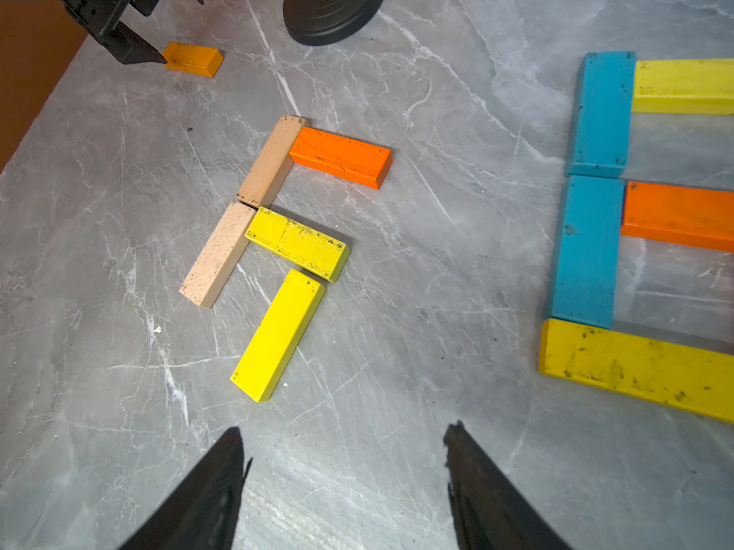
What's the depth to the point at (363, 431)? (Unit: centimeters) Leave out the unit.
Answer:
20.8
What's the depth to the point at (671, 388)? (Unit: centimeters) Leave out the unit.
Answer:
16.9
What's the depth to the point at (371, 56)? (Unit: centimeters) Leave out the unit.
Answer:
30.5
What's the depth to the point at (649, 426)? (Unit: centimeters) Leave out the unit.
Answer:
17.9
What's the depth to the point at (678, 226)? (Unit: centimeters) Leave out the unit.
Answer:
19.0
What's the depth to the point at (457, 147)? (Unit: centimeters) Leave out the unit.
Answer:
25.4
